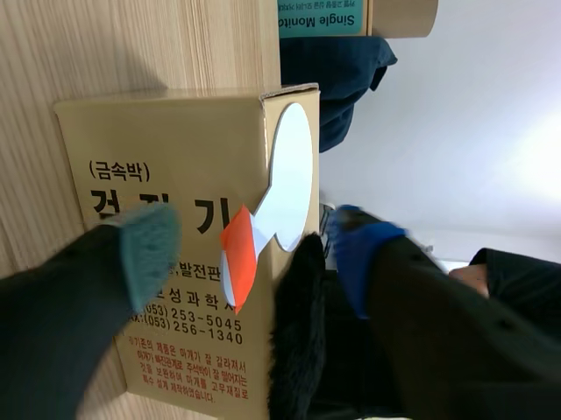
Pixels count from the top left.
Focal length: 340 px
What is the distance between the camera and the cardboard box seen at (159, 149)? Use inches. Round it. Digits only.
6
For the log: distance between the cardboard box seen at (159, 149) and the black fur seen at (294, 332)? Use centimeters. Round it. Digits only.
10
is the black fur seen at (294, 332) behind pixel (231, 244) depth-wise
Yes.
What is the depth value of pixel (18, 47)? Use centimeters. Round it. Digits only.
14
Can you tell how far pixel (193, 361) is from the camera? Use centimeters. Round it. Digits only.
18
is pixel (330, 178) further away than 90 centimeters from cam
Yes.
